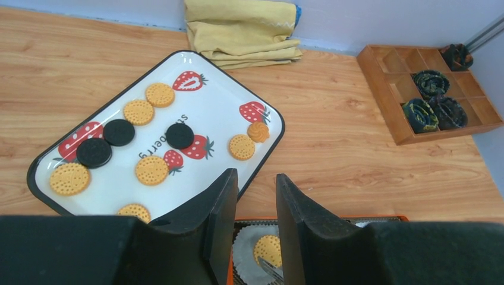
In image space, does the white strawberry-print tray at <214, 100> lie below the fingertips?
No.
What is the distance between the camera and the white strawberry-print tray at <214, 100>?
492 mm.
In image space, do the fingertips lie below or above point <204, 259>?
In the photo, the fingertips are above point <204, 259>.
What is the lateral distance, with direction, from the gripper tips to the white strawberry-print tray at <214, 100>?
I'd say 86 mm left.
